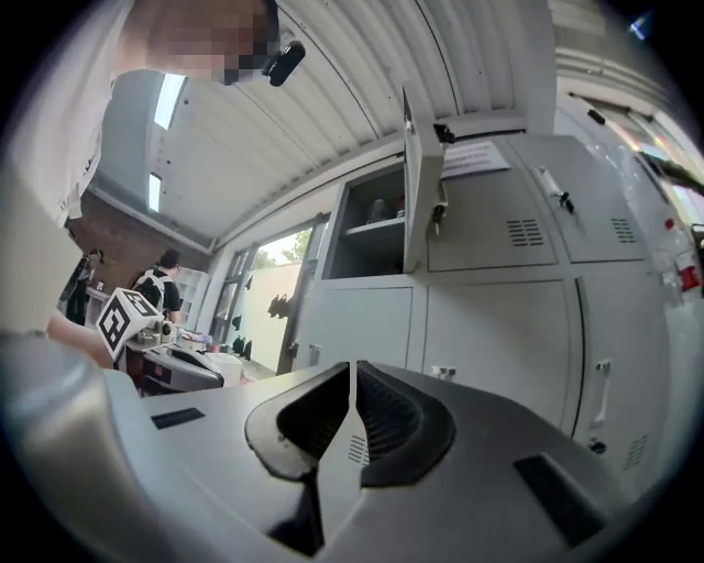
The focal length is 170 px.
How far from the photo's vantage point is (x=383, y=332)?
0.327 meters

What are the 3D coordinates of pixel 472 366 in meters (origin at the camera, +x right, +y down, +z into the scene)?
(0.197, 0.143, 0.222)

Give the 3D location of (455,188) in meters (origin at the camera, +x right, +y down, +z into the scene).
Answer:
(0.262, -0.233, 0.354)

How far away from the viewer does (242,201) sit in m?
2.173

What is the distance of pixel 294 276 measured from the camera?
181.7cm

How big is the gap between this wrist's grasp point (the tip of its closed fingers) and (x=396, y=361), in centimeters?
22.9

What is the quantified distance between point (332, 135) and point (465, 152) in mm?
1420

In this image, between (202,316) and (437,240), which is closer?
(437,240)

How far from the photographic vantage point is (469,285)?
273mm

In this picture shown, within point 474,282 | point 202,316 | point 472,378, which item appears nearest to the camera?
point 472,378

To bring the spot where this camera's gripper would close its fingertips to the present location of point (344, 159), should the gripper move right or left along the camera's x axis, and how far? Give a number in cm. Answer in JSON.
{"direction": "left", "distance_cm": 6.6}

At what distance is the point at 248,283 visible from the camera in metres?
2.413

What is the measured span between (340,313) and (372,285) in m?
0.104

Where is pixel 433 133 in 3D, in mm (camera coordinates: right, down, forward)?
(84, -152, 130)

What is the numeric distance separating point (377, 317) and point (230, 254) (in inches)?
153.95

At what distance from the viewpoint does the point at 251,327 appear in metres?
1.955

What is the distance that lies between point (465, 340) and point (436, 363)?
0.212 feet

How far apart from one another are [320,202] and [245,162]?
1063mm

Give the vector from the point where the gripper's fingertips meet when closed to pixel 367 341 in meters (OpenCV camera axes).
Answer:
(0.039, 0.076, 0.230)

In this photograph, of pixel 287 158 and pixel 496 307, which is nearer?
pixel 496 307

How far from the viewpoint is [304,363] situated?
39.9 cm

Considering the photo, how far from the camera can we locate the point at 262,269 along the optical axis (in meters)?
2.301

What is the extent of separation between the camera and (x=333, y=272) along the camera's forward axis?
519mm

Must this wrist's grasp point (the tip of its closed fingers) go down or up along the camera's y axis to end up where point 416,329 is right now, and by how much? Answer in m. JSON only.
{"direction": "down", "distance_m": 0.040}

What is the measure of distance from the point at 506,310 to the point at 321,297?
1.367 feet

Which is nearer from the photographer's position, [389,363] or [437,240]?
[389,363]

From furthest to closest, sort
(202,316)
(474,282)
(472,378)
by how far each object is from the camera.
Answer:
1. (202,316)
2. (474,282)
3. (472,378)
